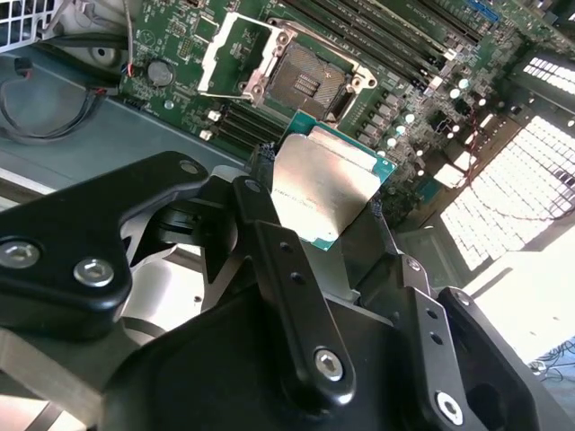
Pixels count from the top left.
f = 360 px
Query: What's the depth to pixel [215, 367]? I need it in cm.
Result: The camera is 6.1 cm from pixel [215, 367].
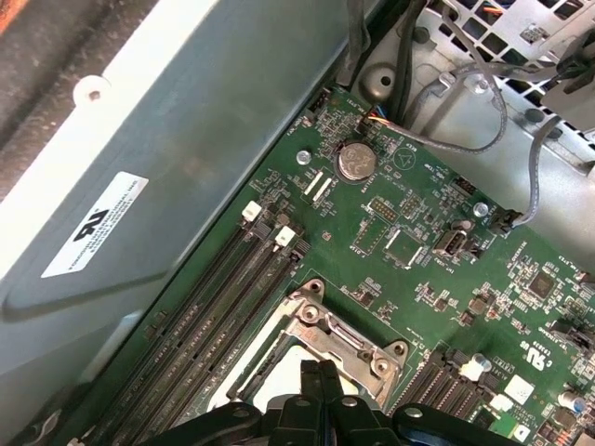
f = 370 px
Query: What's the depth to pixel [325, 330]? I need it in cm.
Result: The camera is 19.0 cm from pixel [325, 330].
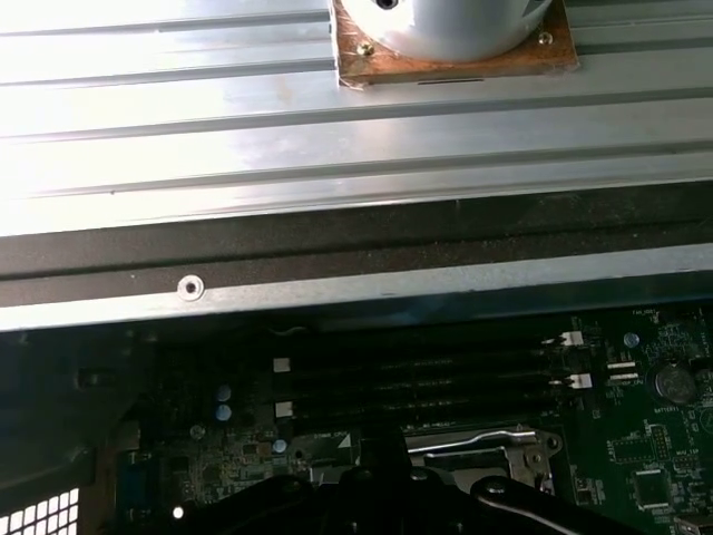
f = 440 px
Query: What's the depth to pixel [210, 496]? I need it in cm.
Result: The camera is 21.1 cm from pixel [210, 496].
